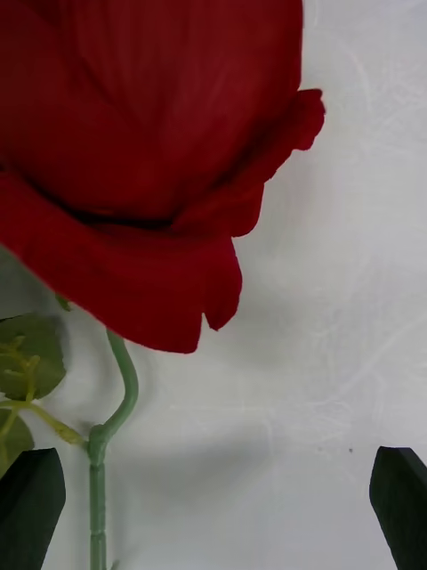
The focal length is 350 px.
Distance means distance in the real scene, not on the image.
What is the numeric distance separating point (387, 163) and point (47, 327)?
12.1 cm

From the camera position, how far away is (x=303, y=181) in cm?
11.1

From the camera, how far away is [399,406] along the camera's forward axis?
140 millimetres

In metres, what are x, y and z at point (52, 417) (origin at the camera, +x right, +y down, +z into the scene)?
(-0.054, 0.046, 0.121)

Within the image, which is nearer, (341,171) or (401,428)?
(341,171)

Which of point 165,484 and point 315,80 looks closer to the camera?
point 315,80

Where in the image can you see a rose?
(133,169)

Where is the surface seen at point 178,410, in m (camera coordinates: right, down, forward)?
(-0.011, 0.046, 0.129)

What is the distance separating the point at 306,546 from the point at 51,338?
145 millimetres

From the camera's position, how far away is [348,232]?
0.117 m

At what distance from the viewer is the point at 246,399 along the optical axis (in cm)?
13.1

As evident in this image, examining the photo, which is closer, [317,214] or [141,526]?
[317,214]

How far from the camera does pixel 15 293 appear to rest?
0.109m

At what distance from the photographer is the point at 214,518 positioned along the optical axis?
0.477 feet

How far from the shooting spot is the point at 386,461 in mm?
93

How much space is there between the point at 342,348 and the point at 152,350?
2.74 inches

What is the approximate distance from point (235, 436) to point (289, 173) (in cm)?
9.8

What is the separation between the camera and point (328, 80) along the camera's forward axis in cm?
10.3
